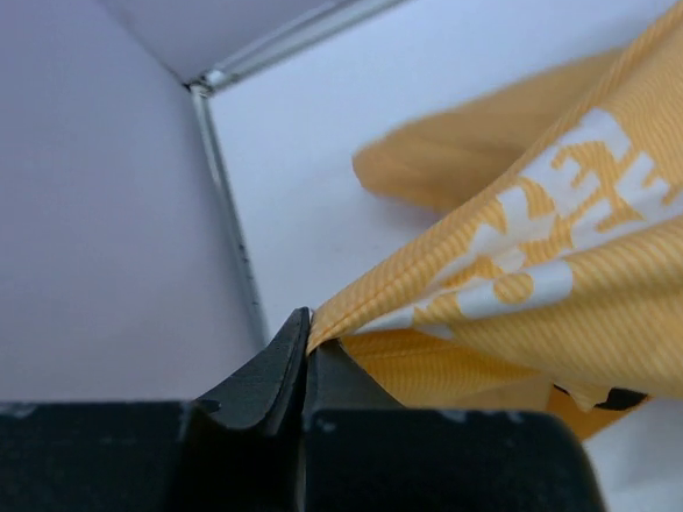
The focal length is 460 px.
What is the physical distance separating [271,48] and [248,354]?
1.205 ft

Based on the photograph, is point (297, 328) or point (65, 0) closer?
point (297, 328)

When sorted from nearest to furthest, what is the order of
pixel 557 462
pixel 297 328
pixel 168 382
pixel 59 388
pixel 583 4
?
pixel 557 462 → pixel 297 328 → pixel 59 388 → pixel 168 382 → pixel 583 4

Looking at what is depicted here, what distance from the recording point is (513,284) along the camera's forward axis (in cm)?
13.2

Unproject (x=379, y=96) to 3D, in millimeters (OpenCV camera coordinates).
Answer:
(41, -174, 505)

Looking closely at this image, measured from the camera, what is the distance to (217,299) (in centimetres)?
46.3

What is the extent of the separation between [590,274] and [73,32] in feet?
1.516

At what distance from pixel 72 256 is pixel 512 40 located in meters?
0.457

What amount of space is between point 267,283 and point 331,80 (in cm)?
24.2

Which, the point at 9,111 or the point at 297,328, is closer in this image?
the point at 297,328

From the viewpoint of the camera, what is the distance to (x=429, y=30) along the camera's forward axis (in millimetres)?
508

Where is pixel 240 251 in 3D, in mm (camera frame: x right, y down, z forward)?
(-113, -4, 507)

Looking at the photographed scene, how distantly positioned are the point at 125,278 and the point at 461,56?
0.399 meters

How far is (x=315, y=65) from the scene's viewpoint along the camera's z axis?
0.537m

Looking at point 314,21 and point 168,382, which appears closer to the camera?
point 168,382

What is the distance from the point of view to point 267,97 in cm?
54.4

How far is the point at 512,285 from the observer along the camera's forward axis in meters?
0.132

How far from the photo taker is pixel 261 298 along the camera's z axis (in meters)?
0.488

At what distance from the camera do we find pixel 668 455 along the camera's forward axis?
0.371m

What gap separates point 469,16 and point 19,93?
16.98 inches

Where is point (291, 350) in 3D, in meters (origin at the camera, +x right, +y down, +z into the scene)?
(-0.012, 0.022, 0.105)

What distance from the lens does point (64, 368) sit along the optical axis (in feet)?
0.834

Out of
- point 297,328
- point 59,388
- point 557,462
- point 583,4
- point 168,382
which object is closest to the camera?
point 557,462
